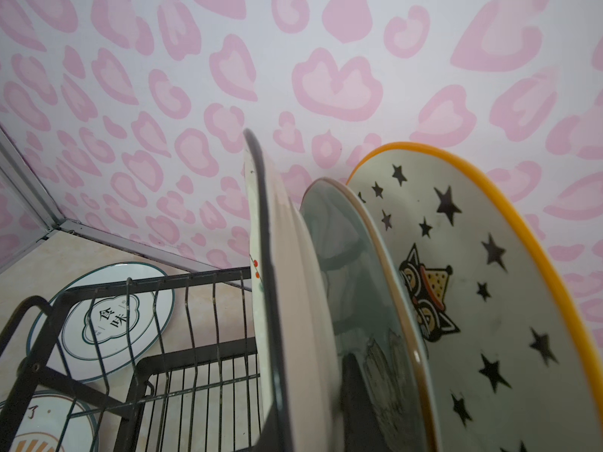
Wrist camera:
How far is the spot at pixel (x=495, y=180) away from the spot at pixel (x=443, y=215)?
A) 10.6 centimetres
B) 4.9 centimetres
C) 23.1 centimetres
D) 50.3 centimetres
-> C
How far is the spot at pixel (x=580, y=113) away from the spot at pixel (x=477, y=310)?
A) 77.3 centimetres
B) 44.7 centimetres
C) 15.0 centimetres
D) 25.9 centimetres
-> D
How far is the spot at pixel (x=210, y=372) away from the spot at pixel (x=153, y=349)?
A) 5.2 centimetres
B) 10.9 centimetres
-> B
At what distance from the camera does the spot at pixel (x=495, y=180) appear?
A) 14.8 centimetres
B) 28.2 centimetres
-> B
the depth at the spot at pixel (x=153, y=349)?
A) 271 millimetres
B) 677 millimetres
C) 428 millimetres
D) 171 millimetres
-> C
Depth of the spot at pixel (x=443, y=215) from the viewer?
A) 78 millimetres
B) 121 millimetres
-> B
